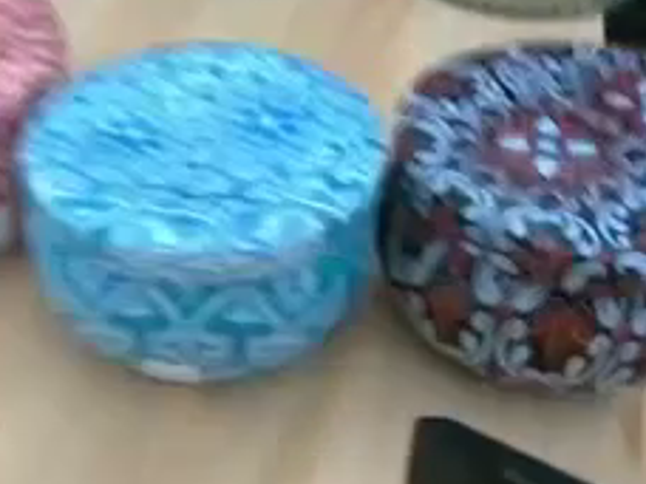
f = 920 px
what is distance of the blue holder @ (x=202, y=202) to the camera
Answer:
14.8 centimeters
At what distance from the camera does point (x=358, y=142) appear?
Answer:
16.4 centimeters
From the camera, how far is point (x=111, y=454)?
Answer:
16.0 centimeters
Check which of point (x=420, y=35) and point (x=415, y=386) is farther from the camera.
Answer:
point (x=420, y=35)
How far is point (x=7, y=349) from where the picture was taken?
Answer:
17.5 centimeters
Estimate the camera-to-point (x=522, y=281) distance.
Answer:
15.0 centimeters
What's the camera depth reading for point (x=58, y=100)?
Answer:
16.6 centimeters
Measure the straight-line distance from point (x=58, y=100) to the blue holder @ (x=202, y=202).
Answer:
3.9 centimeters
